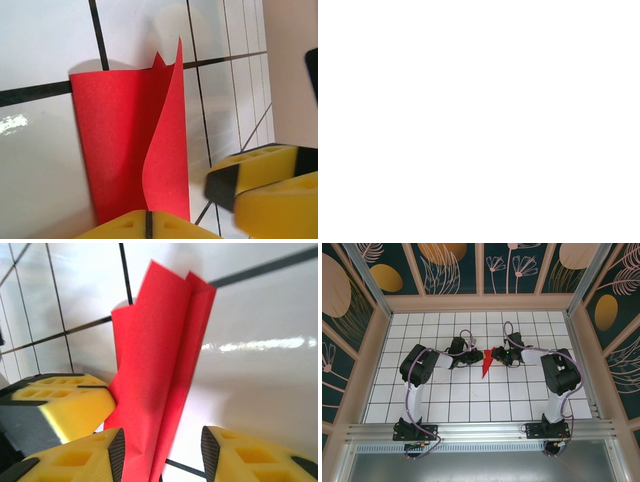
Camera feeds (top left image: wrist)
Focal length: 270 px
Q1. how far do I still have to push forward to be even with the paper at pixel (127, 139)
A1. ~26 mm

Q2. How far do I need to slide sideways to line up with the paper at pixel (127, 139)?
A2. left by 9 mm

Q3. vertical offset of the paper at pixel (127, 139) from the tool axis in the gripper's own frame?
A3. up by 20 mm

